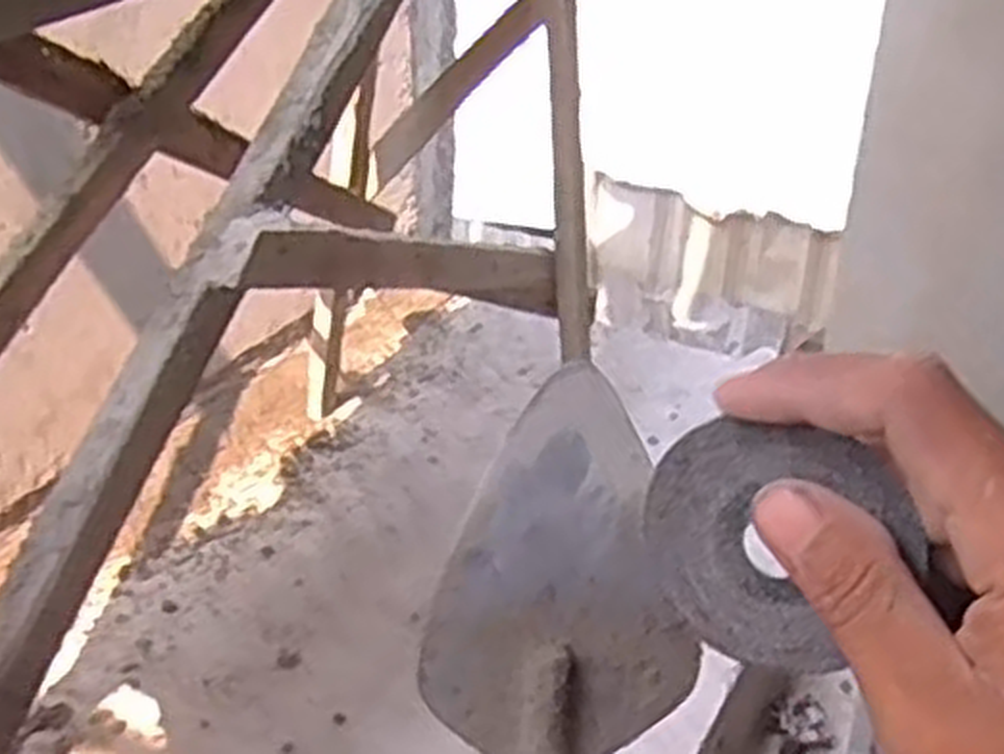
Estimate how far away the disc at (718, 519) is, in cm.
27.9
